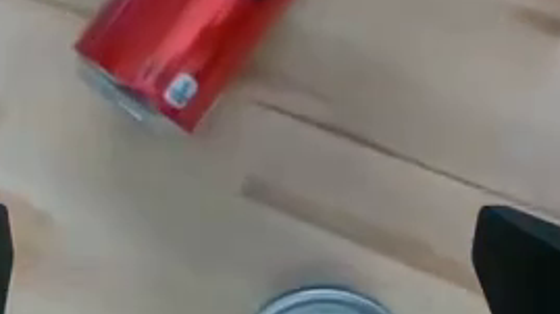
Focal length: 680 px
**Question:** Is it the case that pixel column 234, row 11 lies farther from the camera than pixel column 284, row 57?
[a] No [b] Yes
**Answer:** [a] No

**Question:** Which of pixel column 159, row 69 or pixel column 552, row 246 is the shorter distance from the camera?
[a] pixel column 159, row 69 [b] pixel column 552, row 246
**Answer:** [b] pixel column 552, row 246

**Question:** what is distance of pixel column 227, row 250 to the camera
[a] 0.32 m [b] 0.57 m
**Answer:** [a] 0.32 m

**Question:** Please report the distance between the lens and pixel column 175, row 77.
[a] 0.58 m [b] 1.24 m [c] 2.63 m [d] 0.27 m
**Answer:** [d] 0.27 m

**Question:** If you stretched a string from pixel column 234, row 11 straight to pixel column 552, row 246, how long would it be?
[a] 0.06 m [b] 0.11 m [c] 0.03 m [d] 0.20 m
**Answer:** [d] 0.20 m

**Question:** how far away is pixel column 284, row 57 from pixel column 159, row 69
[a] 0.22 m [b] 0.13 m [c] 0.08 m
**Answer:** [c] 0.08 m

